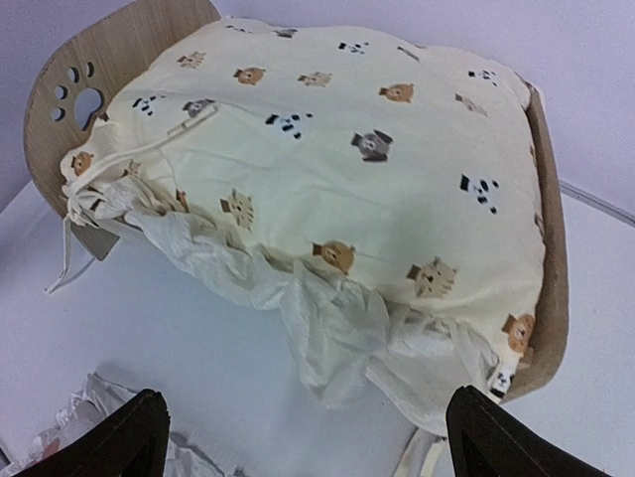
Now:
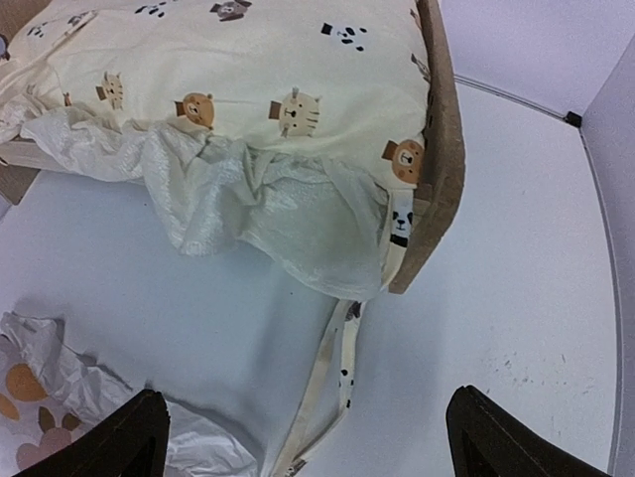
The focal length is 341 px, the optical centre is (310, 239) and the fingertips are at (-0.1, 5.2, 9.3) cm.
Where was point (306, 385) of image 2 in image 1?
out of view
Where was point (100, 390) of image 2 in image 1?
[192, 470]
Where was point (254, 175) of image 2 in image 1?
[390, 336]
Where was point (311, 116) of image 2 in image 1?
[446, 284]
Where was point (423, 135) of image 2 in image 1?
[535, 305]
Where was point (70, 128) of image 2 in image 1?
[192, 241]
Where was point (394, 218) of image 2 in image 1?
[498, 377]
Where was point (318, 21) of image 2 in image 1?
[457, 172]
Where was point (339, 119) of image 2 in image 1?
[469, 288]
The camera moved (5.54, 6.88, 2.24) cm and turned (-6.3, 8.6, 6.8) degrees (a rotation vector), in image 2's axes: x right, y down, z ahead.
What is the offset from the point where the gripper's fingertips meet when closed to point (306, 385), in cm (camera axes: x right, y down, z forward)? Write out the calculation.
In image 1: out of view, so can't triangulate
Depth ≈ 25.6 cm
Right of the camera ≈ -0.4 cm
Down from the camera ≈ 11.6 cm
Offset = (right, down, depth) − fingertips = (-0.4, 11.6, 25.6) − (-0.1, 5.2, 9.3) = (-0.3, 6.4, 16.3) cm
Would the fingertips close on that exact spot? no
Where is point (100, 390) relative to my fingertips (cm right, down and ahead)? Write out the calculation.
In image 1: (192, 470)
Lens distortion: too large to triangulate
Depth ≈ 23.3 cm
Right of the camera ≈ -17.9 cm
Down from the camera ≈ 12.8 cm
Offset = (right, down, depth) − fingertips = (-17.9, 12.8, 23.3) − (-0.1, 5.2, 9.3) = (-17.8, 7.6, 14.0) cm
Would the fingertips close on that exact spot? no
